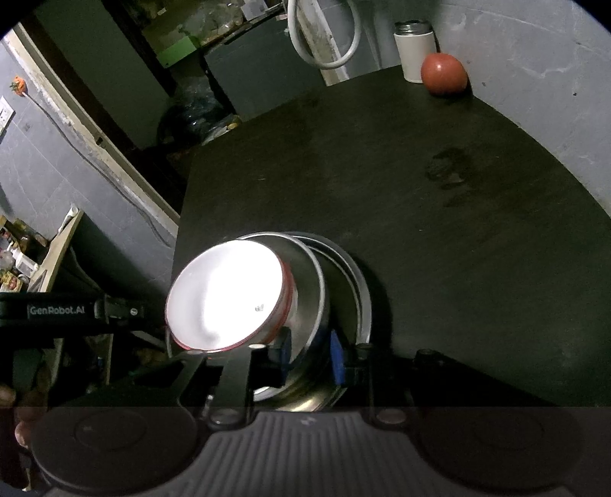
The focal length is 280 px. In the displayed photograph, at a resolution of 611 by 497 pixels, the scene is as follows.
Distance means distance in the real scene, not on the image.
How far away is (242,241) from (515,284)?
0.21 meters

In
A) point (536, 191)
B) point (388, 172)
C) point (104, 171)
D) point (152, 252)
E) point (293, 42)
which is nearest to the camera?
point (536, 191)

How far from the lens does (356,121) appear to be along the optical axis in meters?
0.38

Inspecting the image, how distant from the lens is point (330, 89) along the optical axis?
47.0 centimetres

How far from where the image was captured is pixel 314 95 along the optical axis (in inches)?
18.87

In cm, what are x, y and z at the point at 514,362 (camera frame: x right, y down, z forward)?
(14.3, 7.1, 15.2)

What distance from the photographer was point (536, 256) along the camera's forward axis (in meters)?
0.18

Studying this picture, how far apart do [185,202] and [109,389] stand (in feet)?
1.39

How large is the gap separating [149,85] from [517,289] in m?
2.12

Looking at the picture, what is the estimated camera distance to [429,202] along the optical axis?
0.833 feet

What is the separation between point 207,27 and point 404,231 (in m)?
1.94

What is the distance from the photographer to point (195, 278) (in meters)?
0.17

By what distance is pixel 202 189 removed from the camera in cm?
42.7

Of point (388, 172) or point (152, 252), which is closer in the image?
point (388, 172)

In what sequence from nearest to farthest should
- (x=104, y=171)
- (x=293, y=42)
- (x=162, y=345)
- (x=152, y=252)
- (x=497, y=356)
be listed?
(x=497, y=356)
(x=293, y=42)
(x=104, y=171)
(x=152, y=252)
(x=162, y=345)

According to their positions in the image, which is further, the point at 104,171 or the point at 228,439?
the point at 104,171

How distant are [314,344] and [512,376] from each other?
0.14 meters

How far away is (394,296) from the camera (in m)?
0.22

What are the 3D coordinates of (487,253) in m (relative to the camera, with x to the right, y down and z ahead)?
(0.148, -0.006, 0.204)

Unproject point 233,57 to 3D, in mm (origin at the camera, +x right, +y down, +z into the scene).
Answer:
(-289, -760, 838)

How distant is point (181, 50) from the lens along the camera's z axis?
4.230 ft

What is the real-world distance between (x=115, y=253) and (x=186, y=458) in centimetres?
121.2

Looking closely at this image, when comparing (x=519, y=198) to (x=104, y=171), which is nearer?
(x=519, y=198)
